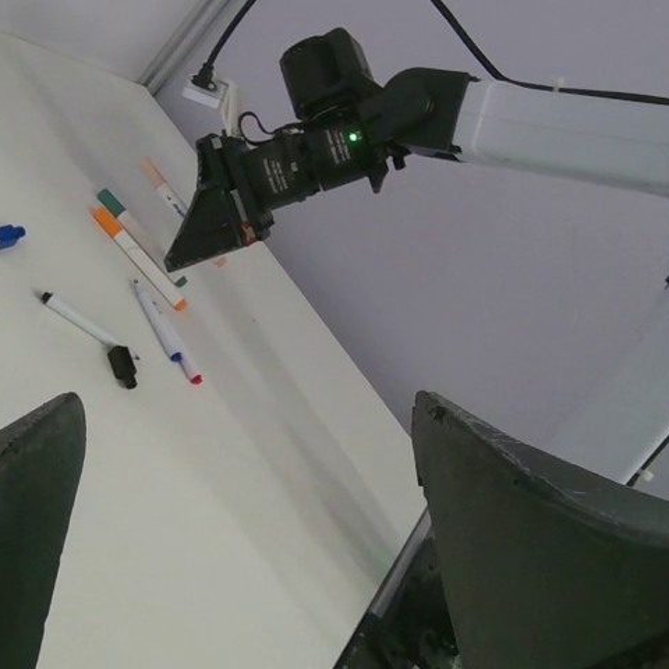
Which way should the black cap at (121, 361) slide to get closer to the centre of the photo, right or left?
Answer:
right
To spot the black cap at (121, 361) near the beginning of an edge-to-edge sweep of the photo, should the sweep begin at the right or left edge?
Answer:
left
